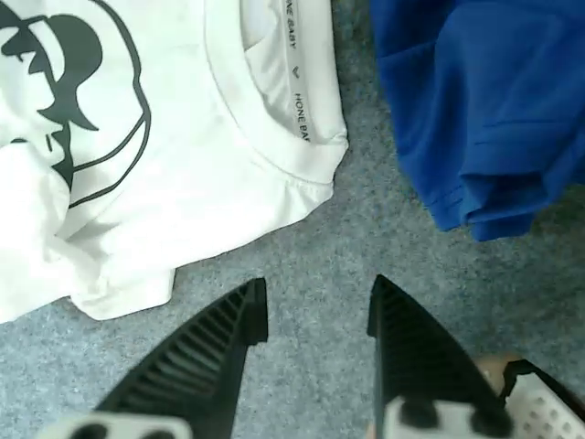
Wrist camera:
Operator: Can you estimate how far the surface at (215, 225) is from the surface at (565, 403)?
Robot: Looks like 222mm.
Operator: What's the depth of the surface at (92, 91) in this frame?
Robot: The surface at (92, 91) sits about 216mm away.
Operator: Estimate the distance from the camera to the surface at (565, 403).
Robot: I'd say 235mm.
